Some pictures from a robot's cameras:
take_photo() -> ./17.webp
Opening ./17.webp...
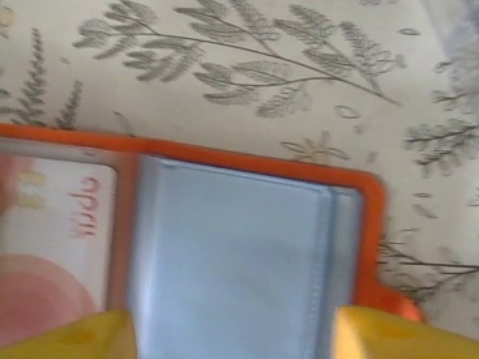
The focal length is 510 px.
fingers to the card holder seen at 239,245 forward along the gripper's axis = 53 mm
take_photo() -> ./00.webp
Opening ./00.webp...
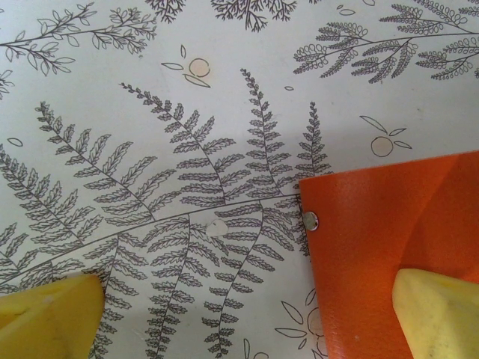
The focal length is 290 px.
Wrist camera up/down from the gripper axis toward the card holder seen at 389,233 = Up
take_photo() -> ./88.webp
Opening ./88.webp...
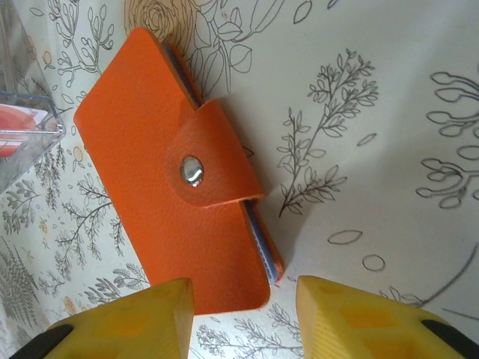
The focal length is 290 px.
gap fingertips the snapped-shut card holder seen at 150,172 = 56 mm
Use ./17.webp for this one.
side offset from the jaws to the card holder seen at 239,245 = 2 mm right
